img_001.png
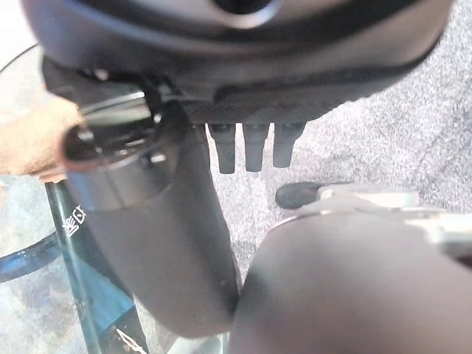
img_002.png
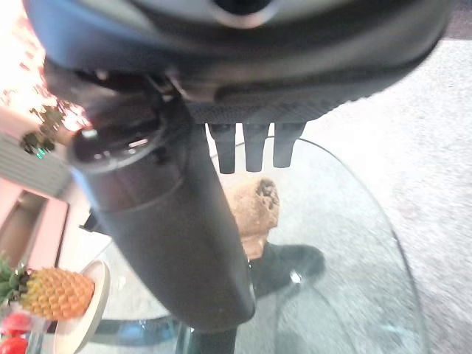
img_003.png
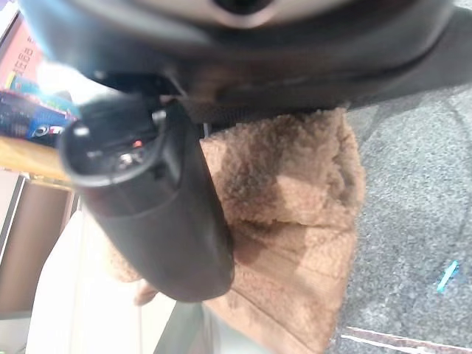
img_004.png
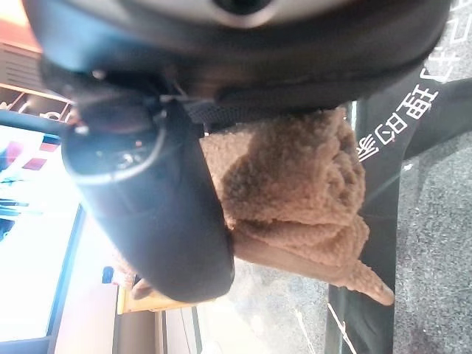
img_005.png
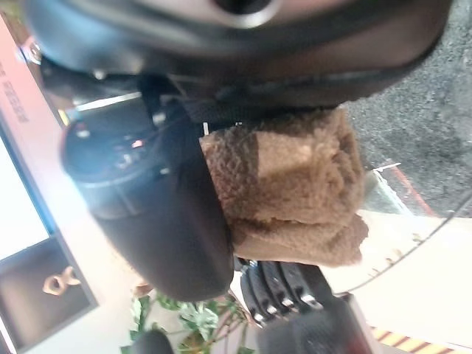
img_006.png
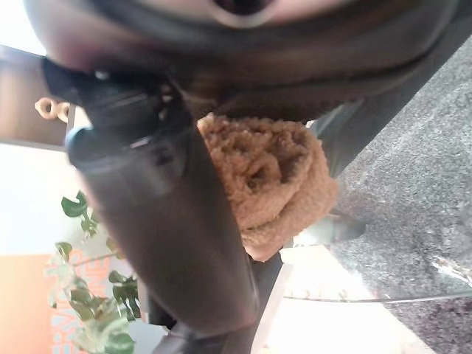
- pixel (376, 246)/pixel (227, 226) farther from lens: pixel (376, 246)
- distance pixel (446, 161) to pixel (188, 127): 63.4 centimeters
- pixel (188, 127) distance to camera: 6.2 centimeters
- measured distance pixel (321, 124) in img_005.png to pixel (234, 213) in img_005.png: 4.8 centimeters
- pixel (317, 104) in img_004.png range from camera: 6.6 centimeters
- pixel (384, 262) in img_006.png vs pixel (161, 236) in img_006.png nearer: pixel (161, 236) in img_006.png
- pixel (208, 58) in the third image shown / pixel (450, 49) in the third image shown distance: 14.6 centimeters
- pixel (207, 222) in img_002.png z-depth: 7.0 centimeters
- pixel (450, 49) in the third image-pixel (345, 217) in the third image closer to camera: pixel (345, 217) in the third image
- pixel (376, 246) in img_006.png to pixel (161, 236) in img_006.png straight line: 67.6 centimeters
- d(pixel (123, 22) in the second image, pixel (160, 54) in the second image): 0.7 centimeters
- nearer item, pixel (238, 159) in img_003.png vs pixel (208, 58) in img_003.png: pixel (208, 58) in img_003.png
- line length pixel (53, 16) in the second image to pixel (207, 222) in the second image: 5.7 centimeters
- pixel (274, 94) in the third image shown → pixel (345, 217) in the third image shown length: 4.9 centimeters
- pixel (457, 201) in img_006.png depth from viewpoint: 46.0 centimeters
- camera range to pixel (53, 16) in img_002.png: 3.9 centimeters
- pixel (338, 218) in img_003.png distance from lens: 7.8 centimeters
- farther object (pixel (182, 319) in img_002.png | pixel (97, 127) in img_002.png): pixel (182, 319) in img_002.png
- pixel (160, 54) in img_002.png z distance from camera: 4.3 centimeters
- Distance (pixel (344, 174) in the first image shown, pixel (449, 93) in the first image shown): 29.8 centimeters
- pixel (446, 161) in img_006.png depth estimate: 48.2 centimeters
